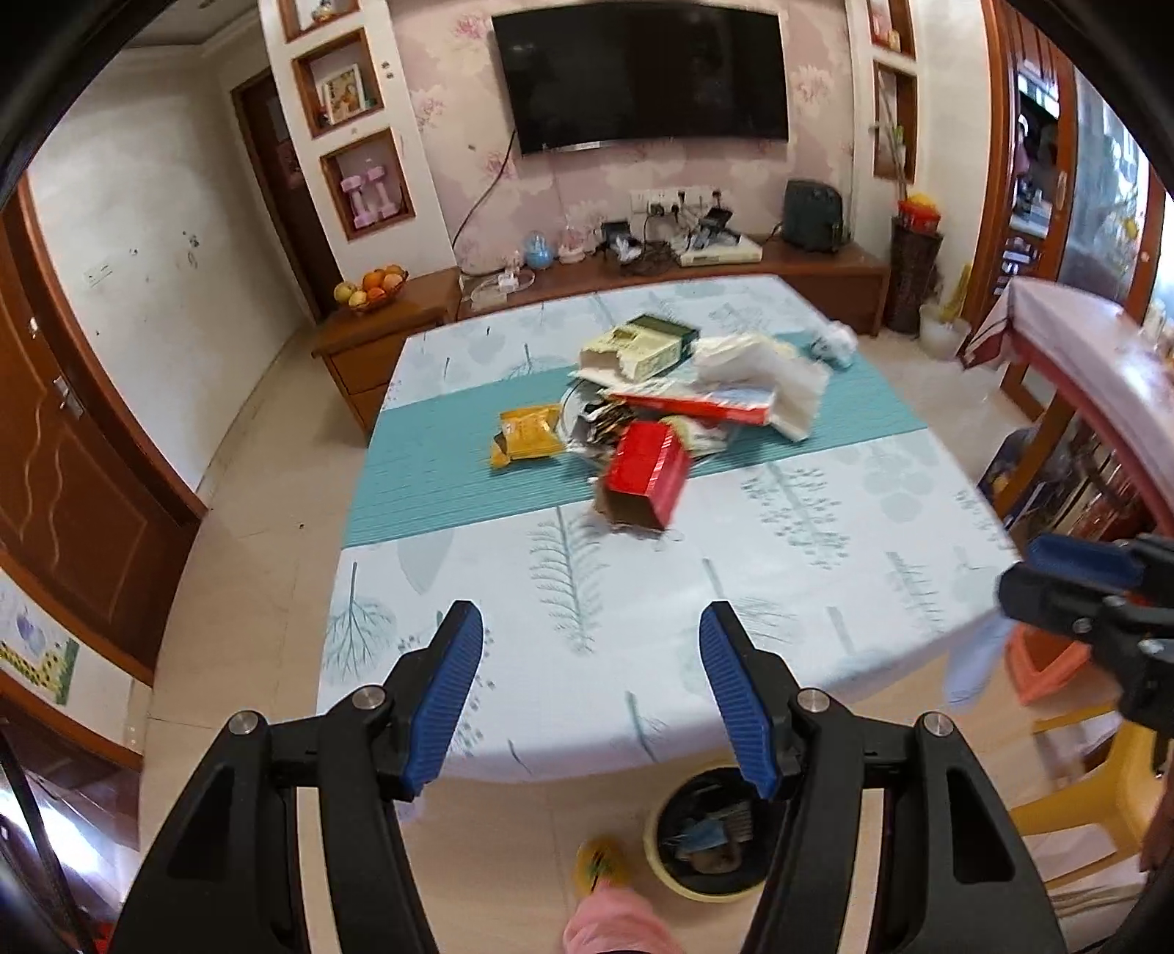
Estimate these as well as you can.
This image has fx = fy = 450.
Question: Which lies at the greater depth: the bin seen at (705, 830) or the table seen at (661, 624)?
Answer: Farther: the bin

Question: What is the distance between the camera and the red box seen at (646, 474)?
Answer: The camera is 36.8 centimeters from the red box seen at (646, 474).

Question: Let's figure out how wide the red box seen at (646, 474) is.
Answer: About 6.7 centimeters, judging by the image.

Question: Please, the length of the red box seen at (646, 474)?
Answer: I'd say 9.7 centimeters.

